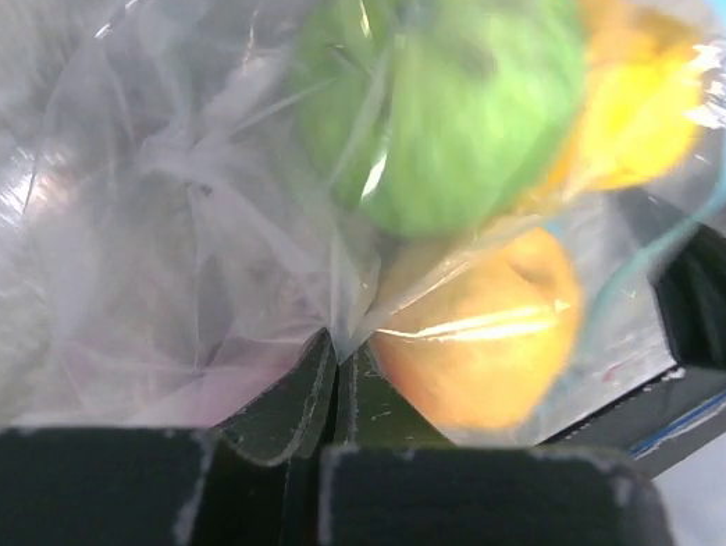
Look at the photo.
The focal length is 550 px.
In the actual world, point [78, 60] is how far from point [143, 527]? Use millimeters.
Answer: 147
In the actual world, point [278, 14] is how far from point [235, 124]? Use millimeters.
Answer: 36
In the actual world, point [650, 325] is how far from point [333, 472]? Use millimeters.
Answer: 339
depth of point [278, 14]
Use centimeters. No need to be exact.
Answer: 16
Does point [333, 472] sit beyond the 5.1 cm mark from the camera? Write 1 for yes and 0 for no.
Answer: 0
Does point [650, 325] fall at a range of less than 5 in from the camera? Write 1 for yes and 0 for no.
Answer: 0
